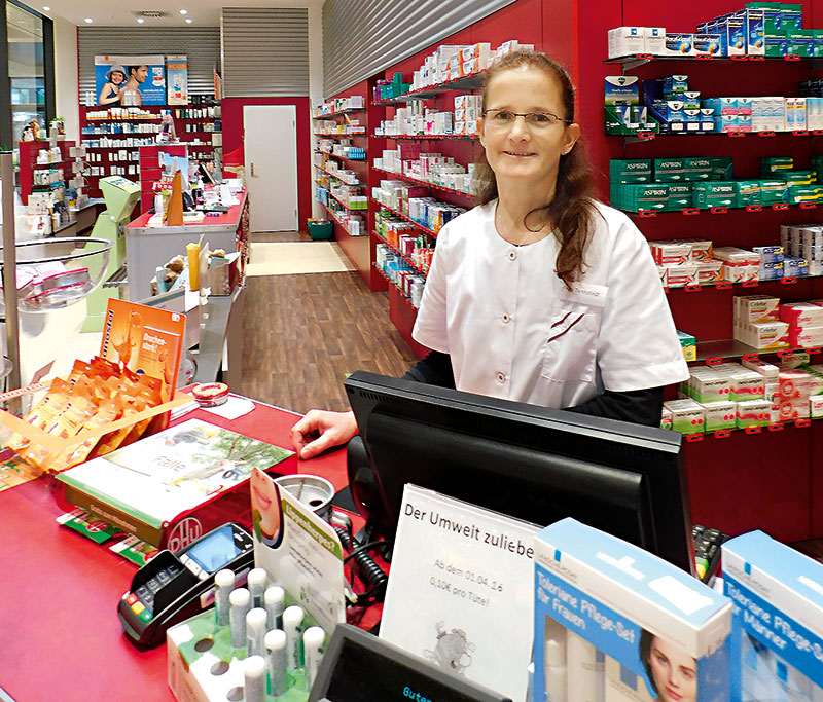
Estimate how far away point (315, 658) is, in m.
0.968
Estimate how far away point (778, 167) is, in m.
3.150
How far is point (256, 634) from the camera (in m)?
0.994
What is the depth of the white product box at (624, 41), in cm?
287.7
